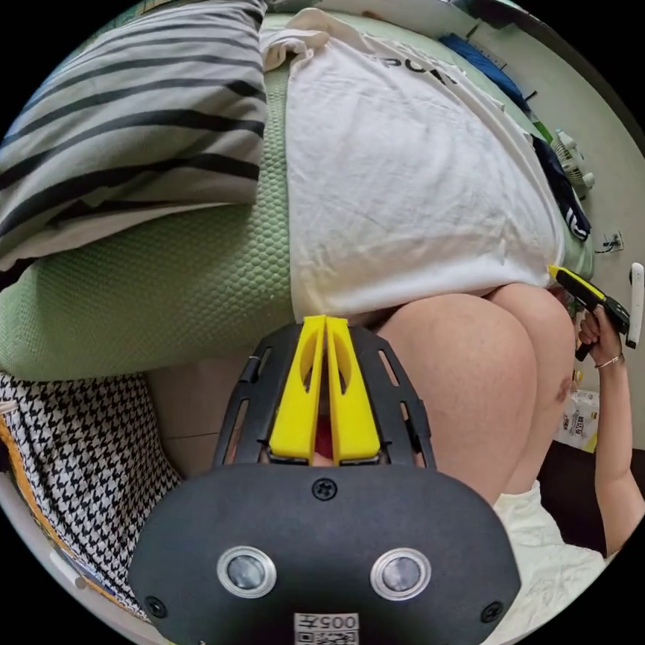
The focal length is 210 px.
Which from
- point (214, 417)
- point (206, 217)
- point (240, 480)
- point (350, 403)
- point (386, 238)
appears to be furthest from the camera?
point (214, 417)

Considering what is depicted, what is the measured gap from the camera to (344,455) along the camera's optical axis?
2.36 inches

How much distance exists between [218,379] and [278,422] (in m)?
0.641

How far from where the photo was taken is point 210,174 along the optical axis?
0.388 feet

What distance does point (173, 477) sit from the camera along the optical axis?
48.5 centimetres

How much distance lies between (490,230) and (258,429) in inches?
12.78

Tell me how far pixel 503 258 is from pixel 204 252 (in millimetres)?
357

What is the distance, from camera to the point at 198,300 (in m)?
0.171

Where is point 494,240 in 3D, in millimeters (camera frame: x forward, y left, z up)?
(210, -230, 113)

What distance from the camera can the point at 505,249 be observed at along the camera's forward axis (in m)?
0.220

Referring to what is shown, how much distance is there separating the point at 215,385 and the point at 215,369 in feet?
0.176

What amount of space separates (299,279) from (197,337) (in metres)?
0.118

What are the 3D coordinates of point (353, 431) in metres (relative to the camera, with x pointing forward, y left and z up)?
(0.066, -0.011, -0.038)

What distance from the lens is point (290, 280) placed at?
0.593 ft

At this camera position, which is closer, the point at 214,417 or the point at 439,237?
the point at 439,237

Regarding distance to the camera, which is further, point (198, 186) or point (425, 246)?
point (425, 246)

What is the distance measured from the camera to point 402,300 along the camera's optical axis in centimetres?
20.0

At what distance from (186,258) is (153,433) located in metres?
0.647

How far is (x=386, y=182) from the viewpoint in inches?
7.10

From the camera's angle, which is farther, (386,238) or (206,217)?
(386,238)

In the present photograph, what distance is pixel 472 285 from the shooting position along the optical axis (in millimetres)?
209

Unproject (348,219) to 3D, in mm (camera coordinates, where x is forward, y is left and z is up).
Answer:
(181, -23, 96)

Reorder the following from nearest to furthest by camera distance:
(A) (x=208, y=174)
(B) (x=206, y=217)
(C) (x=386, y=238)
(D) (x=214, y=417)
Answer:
(A) (x=208, y=174)
(B) (x=206, y=217)
(C) (x=386, y=238)
(D) (x=214, y=417)
